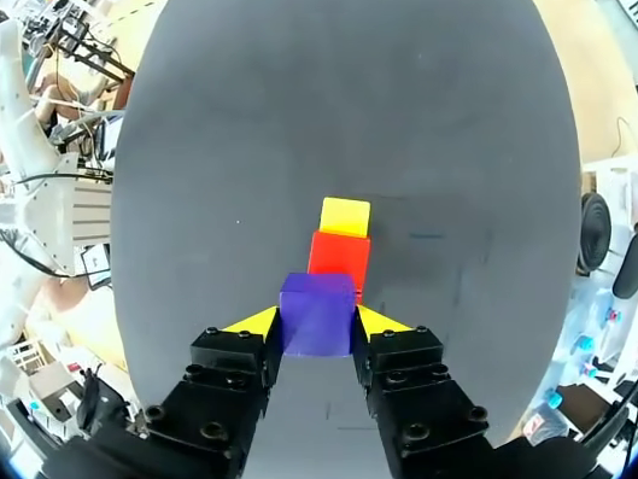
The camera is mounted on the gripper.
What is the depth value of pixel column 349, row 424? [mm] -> 273 millimetres
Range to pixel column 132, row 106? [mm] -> 265 millimetres
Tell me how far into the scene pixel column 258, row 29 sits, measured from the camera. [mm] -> 235 millimetres
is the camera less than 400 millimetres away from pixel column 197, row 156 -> yes
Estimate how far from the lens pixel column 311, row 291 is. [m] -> 0.095 metres
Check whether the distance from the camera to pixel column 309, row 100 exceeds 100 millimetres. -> yes
